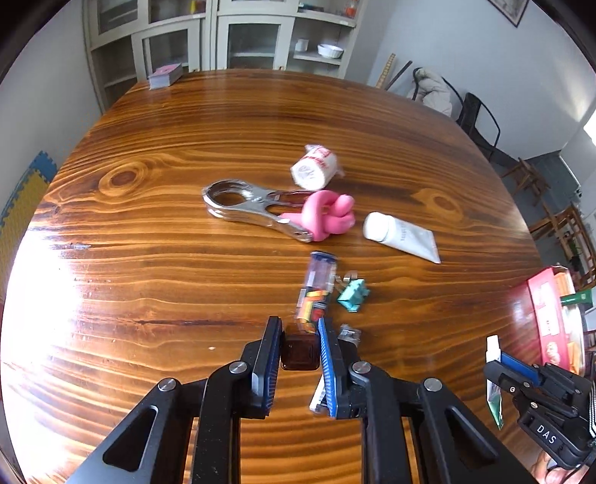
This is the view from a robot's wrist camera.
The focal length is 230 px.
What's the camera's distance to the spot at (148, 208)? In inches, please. 8.6 inches
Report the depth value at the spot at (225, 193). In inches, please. 9.2 inches
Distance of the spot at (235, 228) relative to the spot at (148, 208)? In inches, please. 4.2 inches
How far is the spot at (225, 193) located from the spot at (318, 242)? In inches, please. 4.3 inches
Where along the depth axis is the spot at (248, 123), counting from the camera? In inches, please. 12.7 inches
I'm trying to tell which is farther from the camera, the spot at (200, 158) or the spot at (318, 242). The spot at (200, 158)
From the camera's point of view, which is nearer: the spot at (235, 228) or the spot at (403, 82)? The spot at (235, 228)
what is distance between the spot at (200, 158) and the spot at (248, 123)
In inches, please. 4.1 inches
